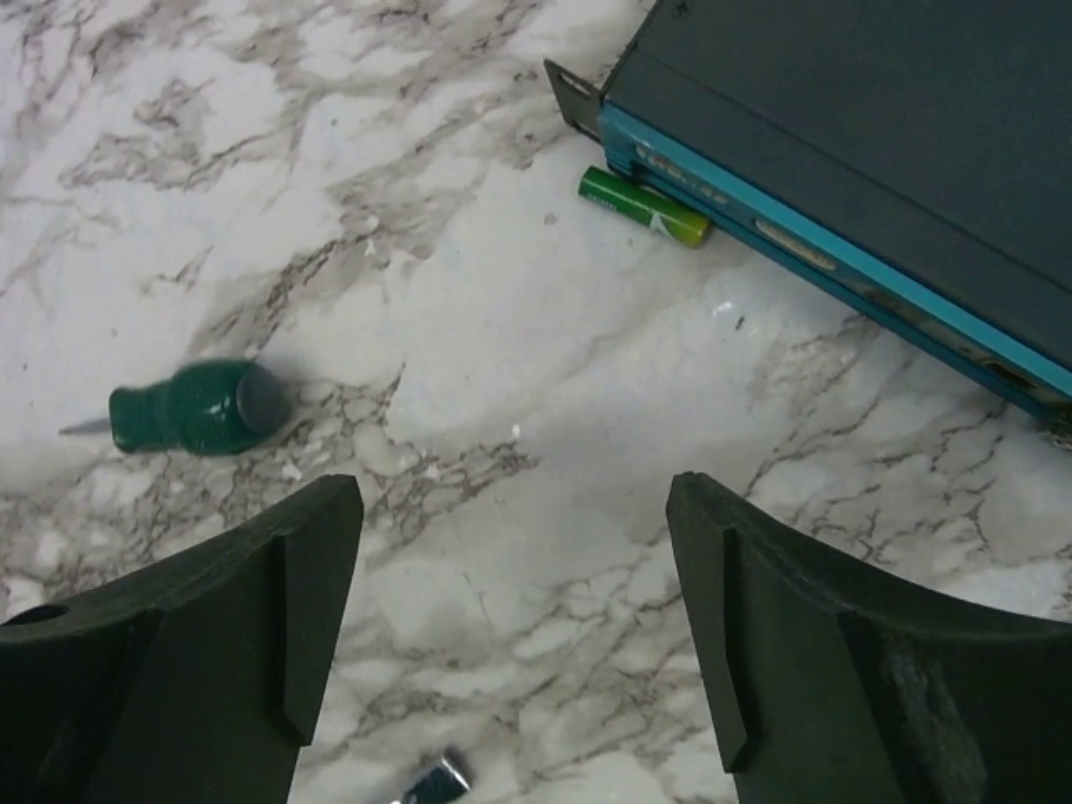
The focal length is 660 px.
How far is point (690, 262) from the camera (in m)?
0.214
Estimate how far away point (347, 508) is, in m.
0.142
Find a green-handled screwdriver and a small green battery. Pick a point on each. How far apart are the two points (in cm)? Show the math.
Green-handled screwdriver: pixel (218, 406), depth ≈ 21.1 cm
Small green battery: pixel (605, 188), depth ≈ 21.1 cm
Difference across the image ≈ 14.3 cm
Depth difference = 21.1 - 21.1 = 0.0 cm
Total distance = √(difference across the image² + depth difference²) = √(14.3² + 0.0²) = 14.3 cm
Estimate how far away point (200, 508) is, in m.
0.248
